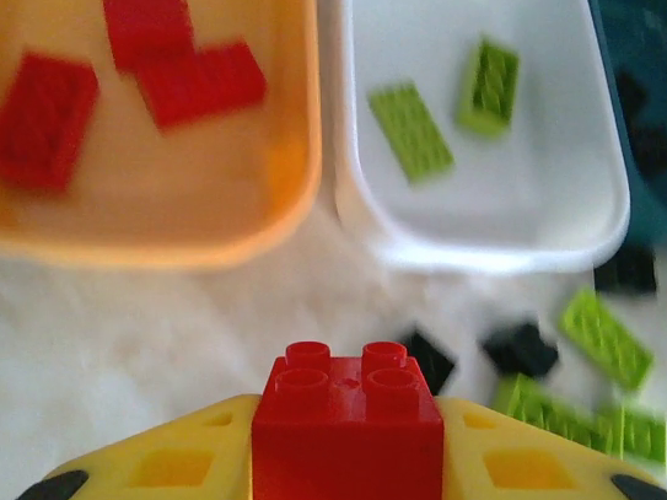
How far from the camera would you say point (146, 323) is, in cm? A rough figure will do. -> About 24 centimeters from the camera.
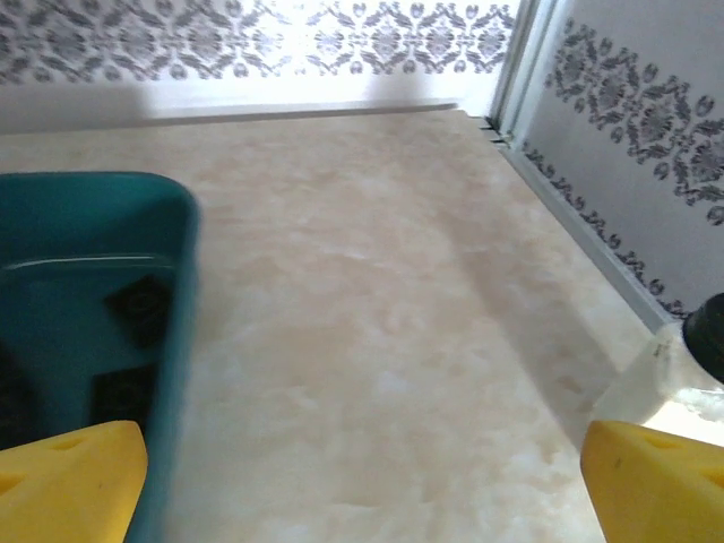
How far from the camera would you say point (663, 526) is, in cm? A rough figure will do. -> About 7 centimeters from the camera.
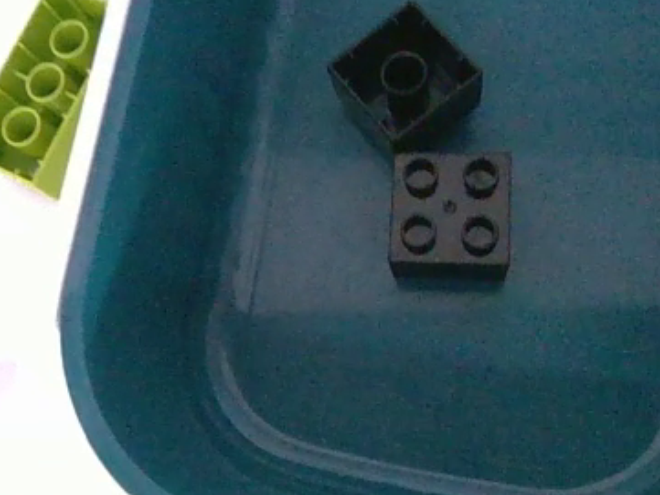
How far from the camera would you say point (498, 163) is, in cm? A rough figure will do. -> About 20 centimeters from the camera.
